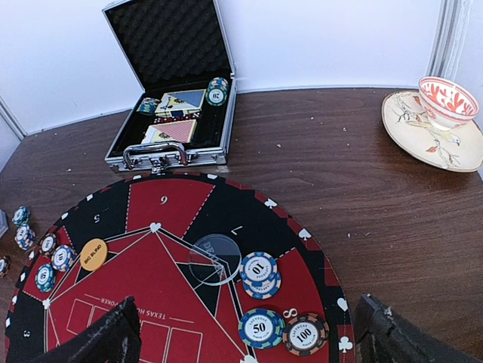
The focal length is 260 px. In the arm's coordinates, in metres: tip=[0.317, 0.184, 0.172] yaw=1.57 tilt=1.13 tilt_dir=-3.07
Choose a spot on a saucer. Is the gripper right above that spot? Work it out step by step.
Saucer: pixel (411, 128)
Spot straight below the gripper: (275, 343)
Offset right in the image ~ 0.251 m
Offset up in the image ~ 0.274 m
Image right, in the arm's axes = (cos(yaw), sin(yaw)) = (cos(1.57), sin(1.57)) = (0.001, 1.000)
Image up, in the arm's axes = (-sin(yaw), cos(yaw)) = (-1.000, 0.001)
Move = offset right * image right + offset up * image up = 0.251 * (0.001, 1.000) + 0.274 * (-1.000, 0.001) = (-0.274, 0.251) m
New position = tip + move = (0.317, 0.184) + (-0.274, 0.251) = (0.043, 0.435) m
Length of the move = sqrt((-0.274)**2 + 0.251**2) = 0.372 m
Lined up (within 0.02 m)? 0.372 >= 0.02, so no
